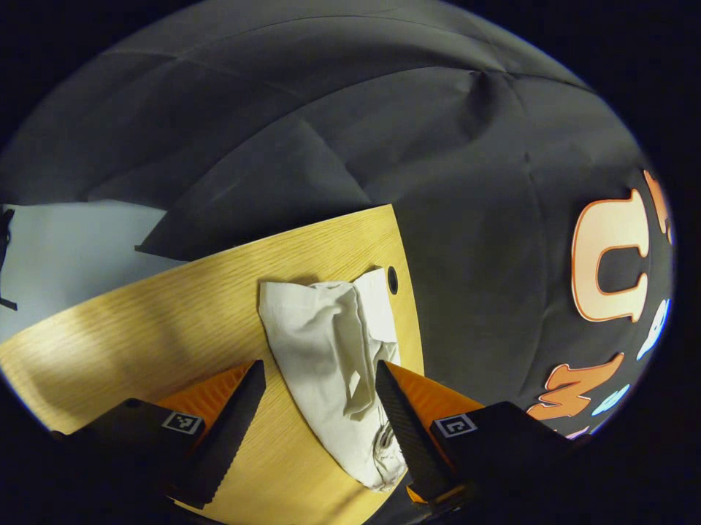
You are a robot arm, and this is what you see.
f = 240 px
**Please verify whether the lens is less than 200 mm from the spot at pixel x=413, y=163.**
nope

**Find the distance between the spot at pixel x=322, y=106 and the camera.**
326 mm

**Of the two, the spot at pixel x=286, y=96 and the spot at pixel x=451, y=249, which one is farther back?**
the spot at pixel x=451, y=249

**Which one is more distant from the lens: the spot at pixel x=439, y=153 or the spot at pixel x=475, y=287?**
the spot at pixel x=475, y=287

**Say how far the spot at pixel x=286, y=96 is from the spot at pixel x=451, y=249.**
441 mm

